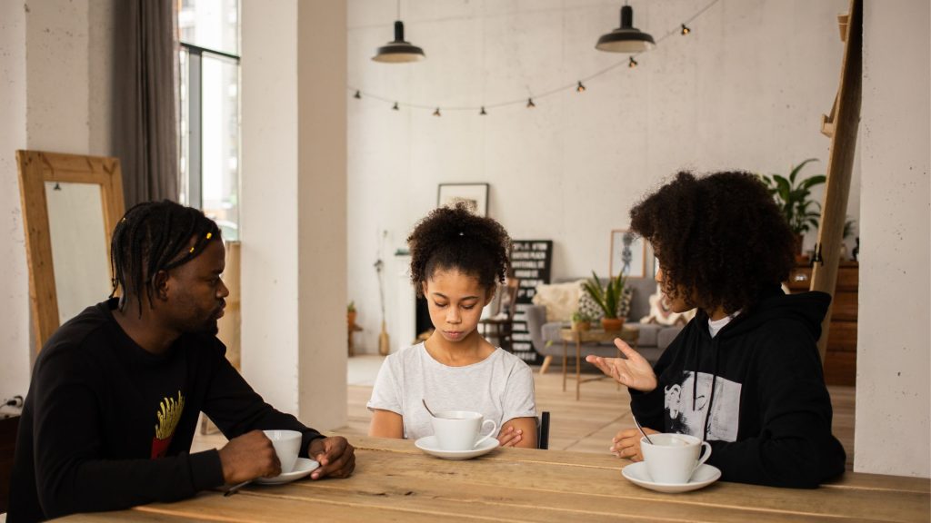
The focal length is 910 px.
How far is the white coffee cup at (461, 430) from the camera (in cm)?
154.2
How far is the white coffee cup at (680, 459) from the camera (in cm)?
130.8
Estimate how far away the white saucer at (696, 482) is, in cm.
134.8
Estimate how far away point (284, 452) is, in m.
1.40
